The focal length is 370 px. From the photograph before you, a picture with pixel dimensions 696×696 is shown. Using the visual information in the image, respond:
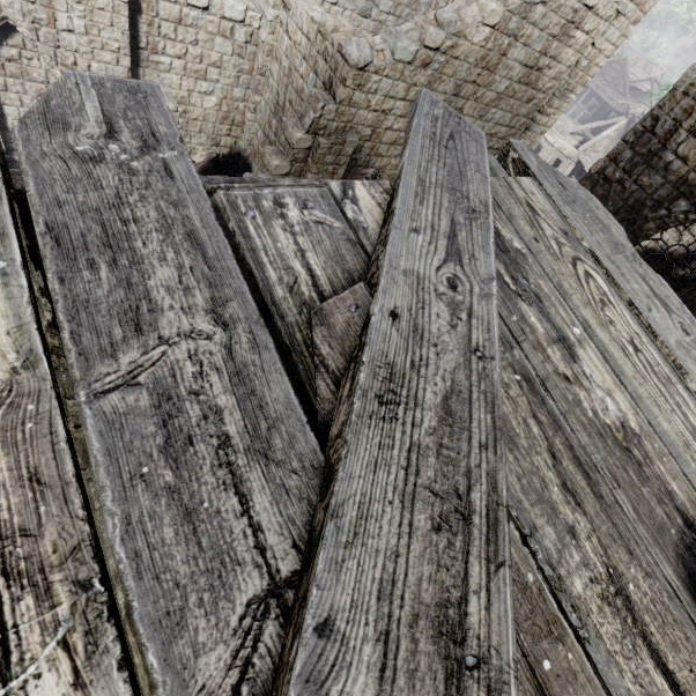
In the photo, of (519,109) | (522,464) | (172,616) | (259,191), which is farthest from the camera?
(519,109)

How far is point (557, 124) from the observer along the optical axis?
35581mm

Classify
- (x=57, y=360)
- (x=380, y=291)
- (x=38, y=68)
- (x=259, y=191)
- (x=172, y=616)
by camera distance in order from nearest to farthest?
1. (x=172, y=616)
2. (x=57, y=360)
3. (x=380, y=291)
4. (x=259, y=191)
5. (x=38, y=68)

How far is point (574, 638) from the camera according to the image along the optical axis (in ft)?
4.14

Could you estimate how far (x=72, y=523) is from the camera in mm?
888

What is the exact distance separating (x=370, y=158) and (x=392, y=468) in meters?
13.9

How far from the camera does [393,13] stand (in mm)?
18320

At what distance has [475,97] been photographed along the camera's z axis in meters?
12.9

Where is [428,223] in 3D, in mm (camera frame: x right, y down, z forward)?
(385, -592, 1767)

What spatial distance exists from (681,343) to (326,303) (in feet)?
8.23

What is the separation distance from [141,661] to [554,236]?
2.87 meters

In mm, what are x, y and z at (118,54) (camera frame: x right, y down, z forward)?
(-6887, -8801, 11346)

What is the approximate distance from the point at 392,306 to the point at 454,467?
0.61 meters

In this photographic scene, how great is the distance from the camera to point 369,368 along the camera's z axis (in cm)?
121

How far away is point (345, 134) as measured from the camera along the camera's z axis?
1152 centimetres

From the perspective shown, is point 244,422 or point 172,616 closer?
point 172,616

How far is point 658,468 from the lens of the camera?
5.99ft

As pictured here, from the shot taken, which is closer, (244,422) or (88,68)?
(244,422)

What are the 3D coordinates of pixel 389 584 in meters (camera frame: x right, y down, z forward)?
(0.10, 0.58, 0.90)

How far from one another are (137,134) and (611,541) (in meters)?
2.56

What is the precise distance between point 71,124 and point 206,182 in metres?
0.97

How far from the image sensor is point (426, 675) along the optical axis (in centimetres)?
83

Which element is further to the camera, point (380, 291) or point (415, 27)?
point (415, 27)
